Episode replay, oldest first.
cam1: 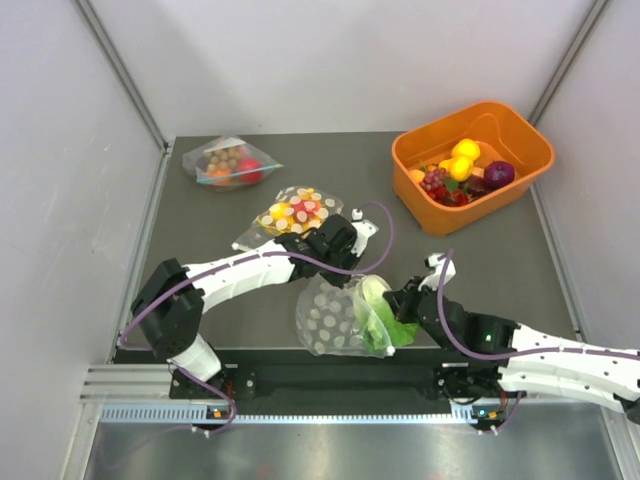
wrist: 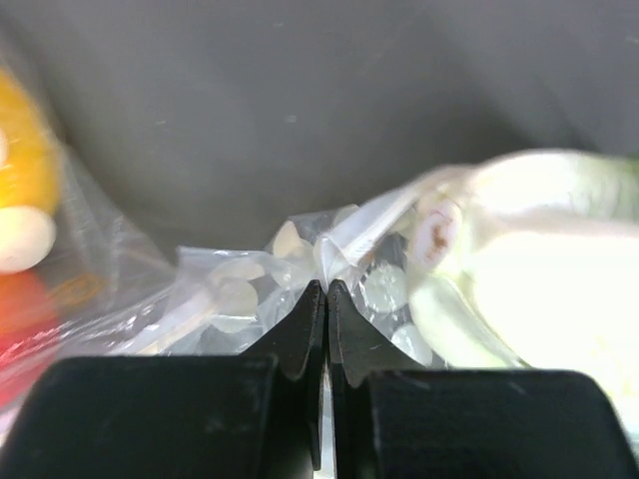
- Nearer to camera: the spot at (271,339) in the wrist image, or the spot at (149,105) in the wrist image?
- the spot at (271,339) in the wrist image
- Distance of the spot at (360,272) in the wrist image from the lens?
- 14.5 centimetres
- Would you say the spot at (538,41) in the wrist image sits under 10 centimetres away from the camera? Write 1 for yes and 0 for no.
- 0
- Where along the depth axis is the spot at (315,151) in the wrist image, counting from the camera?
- 20.9 centimetres
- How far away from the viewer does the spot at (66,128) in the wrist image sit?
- 19.1 centimetres
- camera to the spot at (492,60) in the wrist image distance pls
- 20.8 centimetres
